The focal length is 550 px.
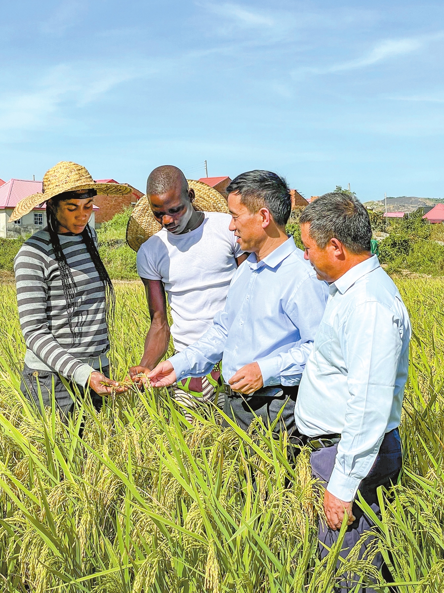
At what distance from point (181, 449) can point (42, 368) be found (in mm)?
841

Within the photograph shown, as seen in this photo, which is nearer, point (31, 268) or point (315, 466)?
point (315, 466)

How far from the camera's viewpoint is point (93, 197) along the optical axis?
2461 millimetres

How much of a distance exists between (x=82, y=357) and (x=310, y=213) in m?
1.21

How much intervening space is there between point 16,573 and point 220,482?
66 centimetres

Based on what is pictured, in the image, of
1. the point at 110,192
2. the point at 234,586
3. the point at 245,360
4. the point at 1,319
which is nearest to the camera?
the point at 234,586

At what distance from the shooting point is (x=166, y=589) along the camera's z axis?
4.68 ft

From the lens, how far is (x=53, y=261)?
7.29 ft

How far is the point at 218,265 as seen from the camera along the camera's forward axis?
255 cm

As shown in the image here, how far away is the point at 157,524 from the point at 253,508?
0.26m

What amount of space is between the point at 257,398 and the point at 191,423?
0.93ft

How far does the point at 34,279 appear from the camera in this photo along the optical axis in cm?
218

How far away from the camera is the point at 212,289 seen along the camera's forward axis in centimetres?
257

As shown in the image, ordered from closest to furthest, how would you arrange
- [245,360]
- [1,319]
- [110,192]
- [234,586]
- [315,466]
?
[234,586] < [315,466] < [245,360] < [110,192] < [1,319]

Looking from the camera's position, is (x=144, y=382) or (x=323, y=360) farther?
(x=144, y=382)

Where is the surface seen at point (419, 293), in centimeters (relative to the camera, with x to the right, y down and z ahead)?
(233, -4, 645)

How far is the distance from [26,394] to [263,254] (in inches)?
46.0

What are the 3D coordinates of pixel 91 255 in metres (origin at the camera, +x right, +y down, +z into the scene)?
(-0.57, -0.18, 2.39)

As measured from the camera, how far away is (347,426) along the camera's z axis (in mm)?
1439

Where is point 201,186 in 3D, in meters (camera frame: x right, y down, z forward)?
(-0.11, -0.59, 2.93)

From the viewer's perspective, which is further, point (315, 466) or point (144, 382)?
point (144, 382)

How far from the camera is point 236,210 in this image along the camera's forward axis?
2002 millimetres

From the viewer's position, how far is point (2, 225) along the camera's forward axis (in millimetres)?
29125
